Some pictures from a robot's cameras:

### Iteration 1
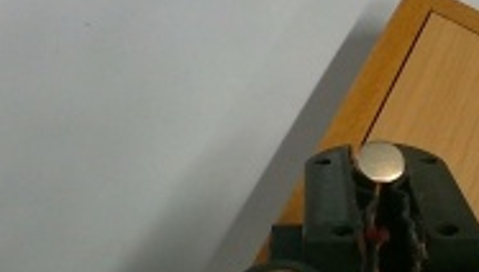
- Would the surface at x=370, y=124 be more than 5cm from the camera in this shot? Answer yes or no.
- yes
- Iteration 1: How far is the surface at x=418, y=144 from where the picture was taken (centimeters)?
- 12.8cm
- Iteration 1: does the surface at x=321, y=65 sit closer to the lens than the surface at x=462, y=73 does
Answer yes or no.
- no

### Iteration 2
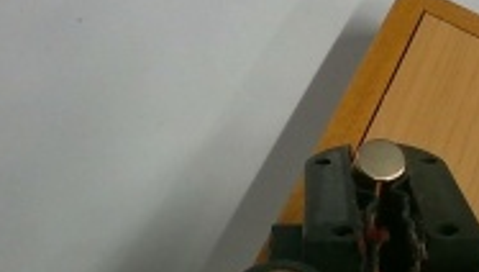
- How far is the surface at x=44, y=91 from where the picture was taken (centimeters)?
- 14.1cm
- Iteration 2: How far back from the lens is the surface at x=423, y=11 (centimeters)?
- 15.4cm

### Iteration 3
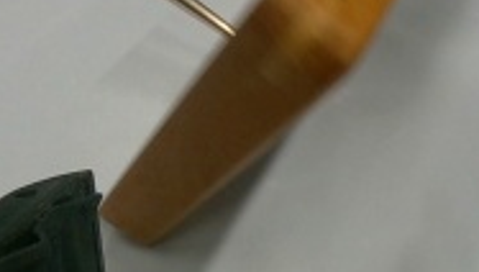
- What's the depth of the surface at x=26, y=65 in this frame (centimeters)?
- 25.3cm
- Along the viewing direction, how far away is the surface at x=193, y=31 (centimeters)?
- 26.7cm
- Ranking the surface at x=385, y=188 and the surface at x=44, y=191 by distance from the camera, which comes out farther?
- the surface at x=385, y=188
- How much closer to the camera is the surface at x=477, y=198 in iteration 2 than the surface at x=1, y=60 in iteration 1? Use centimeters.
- 2.7cm
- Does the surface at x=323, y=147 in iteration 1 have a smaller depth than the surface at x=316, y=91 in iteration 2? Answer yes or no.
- yes
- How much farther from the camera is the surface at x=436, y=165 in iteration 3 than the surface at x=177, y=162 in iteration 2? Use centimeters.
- 7.1cm
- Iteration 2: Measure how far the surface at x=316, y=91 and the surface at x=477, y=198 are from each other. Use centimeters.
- 5.8cm
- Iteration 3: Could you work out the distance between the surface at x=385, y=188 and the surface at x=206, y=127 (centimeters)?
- 9.8cm
